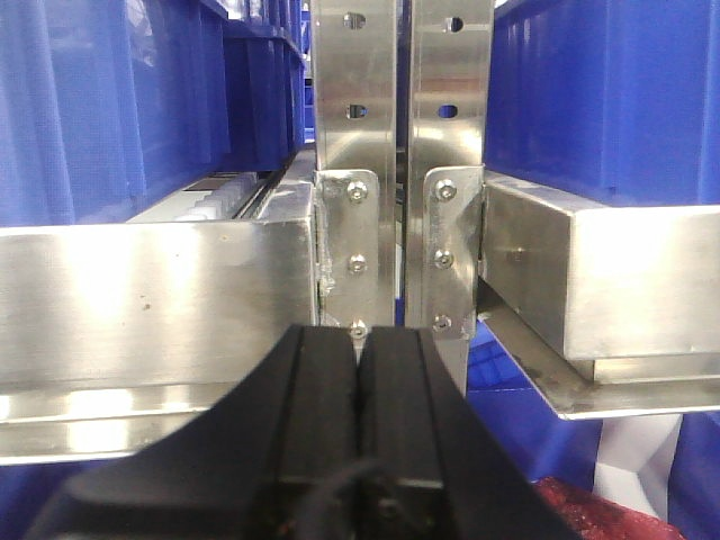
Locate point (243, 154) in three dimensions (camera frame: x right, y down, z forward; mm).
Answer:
(-147, -127, 786)

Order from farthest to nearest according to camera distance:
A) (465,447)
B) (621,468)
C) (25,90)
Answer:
(621,468) > (25,90) > (465,447)

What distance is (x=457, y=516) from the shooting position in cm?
6.1

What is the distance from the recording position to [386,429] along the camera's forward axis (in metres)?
0.079

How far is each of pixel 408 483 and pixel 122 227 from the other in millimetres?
172

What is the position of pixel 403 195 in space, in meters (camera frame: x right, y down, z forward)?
(0.034, -0.030, 0.337)

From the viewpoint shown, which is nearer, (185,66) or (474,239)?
(474,239)

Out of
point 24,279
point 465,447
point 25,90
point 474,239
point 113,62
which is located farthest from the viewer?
point 474,239

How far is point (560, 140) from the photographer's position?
37.6 centimetres

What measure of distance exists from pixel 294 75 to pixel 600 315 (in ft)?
2.691

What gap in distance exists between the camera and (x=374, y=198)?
33.3 centimetres

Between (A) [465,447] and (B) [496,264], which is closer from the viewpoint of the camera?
(A) [465,447]

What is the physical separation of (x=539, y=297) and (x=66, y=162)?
235 millimetres

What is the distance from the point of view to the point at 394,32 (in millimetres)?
304

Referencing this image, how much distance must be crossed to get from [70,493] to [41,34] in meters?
0.251

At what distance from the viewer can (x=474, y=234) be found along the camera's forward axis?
14.26 inches

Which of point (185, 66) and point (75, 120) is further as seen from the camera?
point (185, 66)

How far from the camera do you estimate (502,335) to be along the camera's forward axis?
333 mm

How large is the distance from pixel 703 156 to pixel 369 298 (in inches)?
7.84

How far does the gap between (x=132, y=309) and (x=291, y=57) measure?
0.780 meters

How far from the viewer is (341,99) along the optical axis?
322 mm

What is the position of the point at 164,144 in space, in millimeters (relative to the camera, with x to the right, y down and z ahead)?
(-135, -74, 411)

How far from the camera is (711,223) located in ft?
0.775
